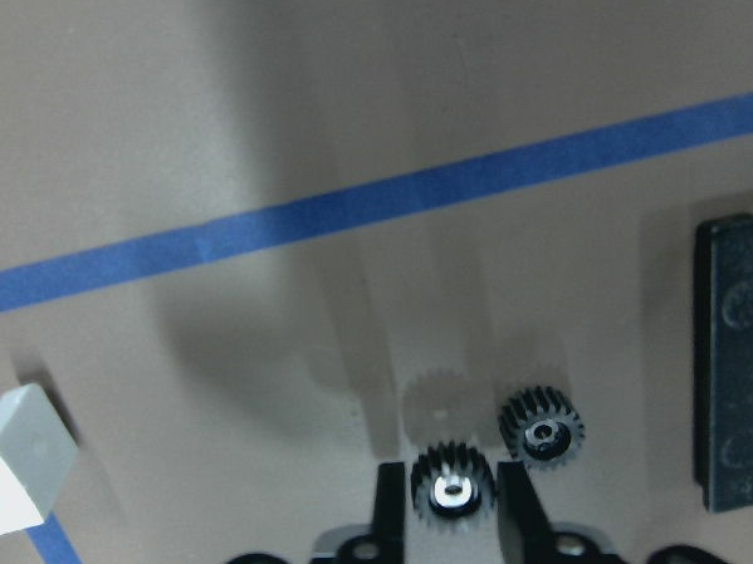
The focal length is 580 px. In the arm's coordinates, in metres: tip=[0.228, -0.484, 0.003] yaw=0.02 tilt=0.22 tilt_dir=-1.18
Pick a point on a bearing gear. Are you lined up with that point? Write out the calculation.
Bearing gear: at (449, 490)
Spot straight below the gripper: (450, 498)
Gap right in the picture ≈ 0.000 m
Gap up in the picture ≈ 0.002 m
Picture right, in the arm's axes = (cos(yaw), sin(yaw)) = (cos(0.02), sin(0.02)) = (1.000, 0.020)
Picture up, in the arm's axes = (-sin(yaw), cos(yaw)) = (-0.020, 1.000)
Move = gap right * picture right + gap up * picture up = 0.000 * (1.000, 0.020) + 0.002 * (-0.020, 1.000) = (0.000, 0.002) m
New position = tip + move = (0.228, -0.484) + (0.000, 0.002) = (0.228, -0.482) m
Length of the move = sqrt(0.000^2 + 0.002^2) = 0.002 m
Lined up (within 0.02 m)? 0.002 < 0.02, so yes
